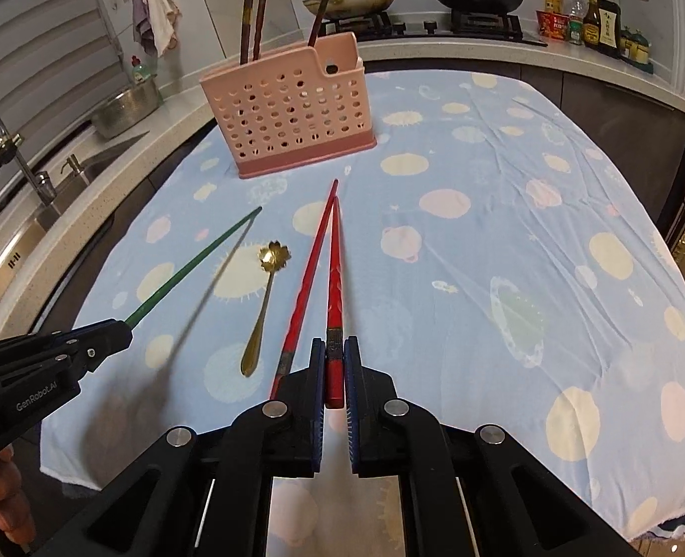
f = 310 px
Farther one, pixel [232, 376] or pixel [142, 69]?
Pixel [142, 69] is further.

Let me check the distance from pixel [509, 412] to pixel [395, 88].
About 54.8 centimeters.

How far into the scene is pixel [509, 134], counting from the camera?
About 33.6 centimeters.

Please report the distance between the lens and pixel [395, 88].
Maybe 49.1 centimeters.

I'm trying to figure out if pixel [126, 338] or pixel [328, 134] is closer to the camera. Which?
The nearer one is pixel [126, 338].

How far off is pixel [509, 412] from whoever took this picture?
The camera is 15.0 centimeters from pixel [509, 412].

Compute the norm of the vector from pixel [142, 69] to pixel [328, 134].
Roughly 94.7 centimeters.

